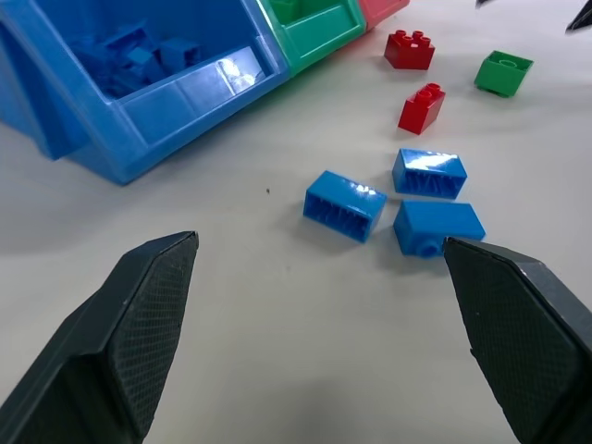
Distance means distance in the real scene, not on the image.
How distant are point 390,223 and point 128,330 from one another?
13.9 centimetres

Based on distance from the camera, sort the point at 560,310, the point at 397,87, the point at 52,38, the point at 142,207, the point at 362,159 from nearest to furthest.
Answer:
the point at 560,310
the point at 52,38
the point at 142,207
the point at 362,159
the point at 397,87

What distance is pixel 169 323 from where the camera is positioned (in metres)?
0.079

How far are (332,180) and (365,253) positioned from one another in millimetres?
38

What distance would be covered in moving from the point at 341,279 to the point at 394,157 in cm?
10.0

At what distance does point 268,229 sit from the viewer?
6.64 inches

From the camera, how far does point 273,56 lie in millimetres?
211

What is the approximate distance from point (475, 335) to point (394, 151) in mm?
157

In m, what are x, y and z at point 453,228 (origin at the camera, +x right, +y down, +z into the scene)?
(0.067, 0.002, 0.153)

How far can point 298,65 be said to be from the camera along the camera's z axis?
0.741 feet

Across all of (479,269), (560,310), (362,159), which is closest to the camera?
(560,310)

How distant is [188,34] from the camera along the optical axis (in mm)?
232

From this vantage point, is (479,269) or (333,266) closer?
(479,269)

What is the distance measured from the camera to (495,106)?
0.275 metres

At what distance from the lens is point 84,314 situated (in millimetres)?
62

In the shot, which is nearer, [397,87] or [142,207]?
[142,207]

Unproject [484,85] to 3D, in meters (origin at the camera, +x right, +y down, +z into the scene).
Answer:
(0.153, -0.112, 0.292)

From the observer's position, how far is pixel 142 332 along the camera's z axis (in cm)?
6.6

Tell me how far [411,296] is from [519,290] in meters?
0.080

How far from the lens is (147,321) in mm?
68

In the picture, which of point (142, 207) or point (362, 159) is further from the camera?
point (362, 159)

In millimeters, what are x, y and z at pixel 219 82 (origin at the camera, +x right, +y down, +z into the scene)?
(-38, -71, 184)

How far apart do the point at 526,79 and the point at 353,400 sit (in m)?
0.333
